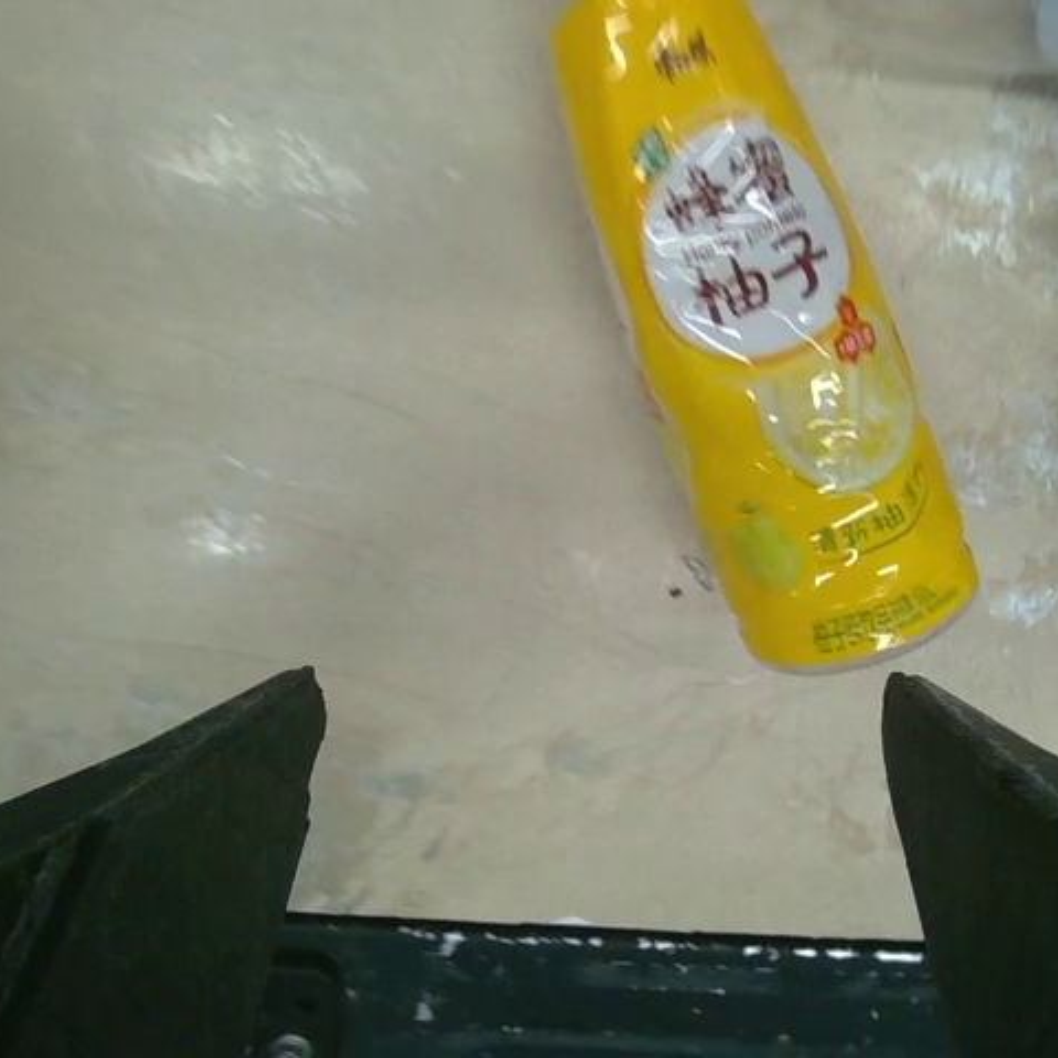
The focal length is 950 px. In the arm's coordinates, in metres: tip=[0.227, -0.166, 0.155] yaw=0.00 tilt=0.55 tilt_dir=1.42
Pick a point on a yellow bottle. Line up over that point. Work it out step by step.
Yellow bottle: at (763, 331)
Spot straight below the gripper: (576, 475)
Error right in the picture: about 0.042 m
Error up in the picture: about 0.049 m
Picture right, in the arm's axes = (cos(yaw), sin(yaw)) = (cos(0.00), sin(0.00)) = (1.000, 0.000)
Picture up, in the arm's axes = (-sin(yaw), cos(yaw)) = (0.000, 1.000)
Move = error right * picture right + error up * picture up = 0.042 * (1.000, 0.000) + 0.049 * (0.000, 1.000) = (0.042, 0.049) m
Goal = tip + move = (0.227, -0.166) + (0.042, 0.049) = (0.269, -0.117) m
Length of the move = sqrt(0.042^2 + 0.049^2) = 0.065 m
Already lined up (within 0.02 m)? 0.065 >= 0.02, so no
